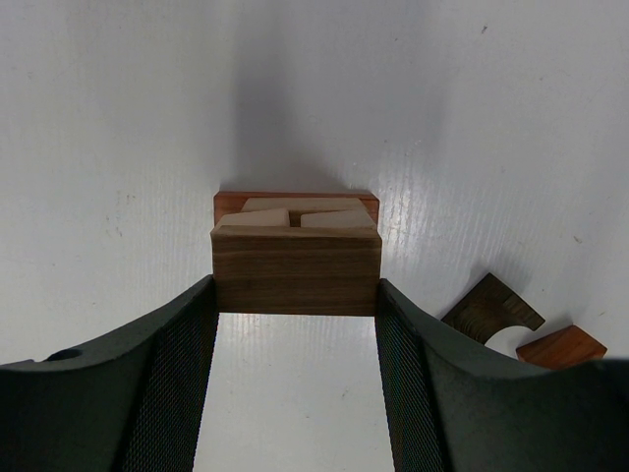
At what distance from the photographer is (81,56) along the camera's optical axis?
0.193 m

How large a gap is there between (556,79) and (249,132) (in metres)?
0.169

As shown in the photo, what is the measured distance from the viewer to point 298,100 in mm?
204

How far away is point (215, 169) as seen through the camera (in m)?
0.213

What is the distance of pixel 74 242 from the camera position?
0.222 metres

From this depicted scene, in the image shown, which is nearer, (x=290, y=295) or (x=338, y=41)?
(x=290, y=295)

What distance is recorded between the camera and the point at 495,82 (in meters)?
0.205

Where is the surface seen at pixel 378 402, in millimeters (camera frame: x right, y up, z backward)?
(46, -114, -265)

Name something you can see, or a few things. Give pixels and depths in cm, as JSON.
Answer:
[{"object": "dark brown block", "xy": [296, 280], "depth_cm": 13.8}]

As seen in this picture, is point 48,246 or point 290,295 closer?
point 290,295

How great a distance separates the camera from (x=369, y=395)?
0.863 feet

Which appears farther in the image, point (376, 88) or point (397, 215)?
point (397, 215)

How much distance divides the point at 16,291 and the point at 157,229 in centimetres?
9.7

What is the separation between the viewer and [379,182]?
219 mm

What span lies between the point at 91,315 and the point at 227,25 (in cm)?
18.6

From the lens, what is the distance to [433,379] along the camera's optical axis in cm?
7.5

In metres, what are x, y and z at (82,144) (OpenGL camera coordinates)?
(-0.125, 0.051, -0.205)

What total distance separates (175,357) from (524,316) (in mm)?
195
